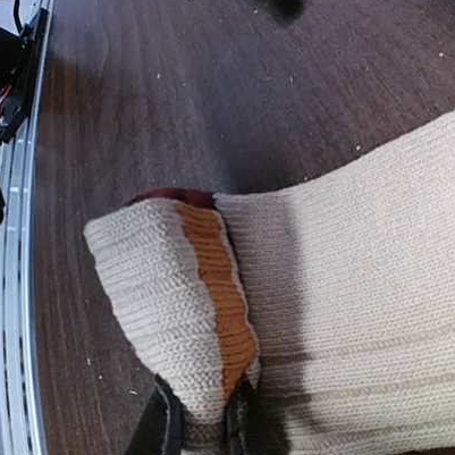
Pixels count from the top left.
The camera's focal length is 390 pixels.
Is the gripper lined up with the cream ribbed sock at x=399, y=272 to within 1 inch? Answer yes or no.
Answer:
no
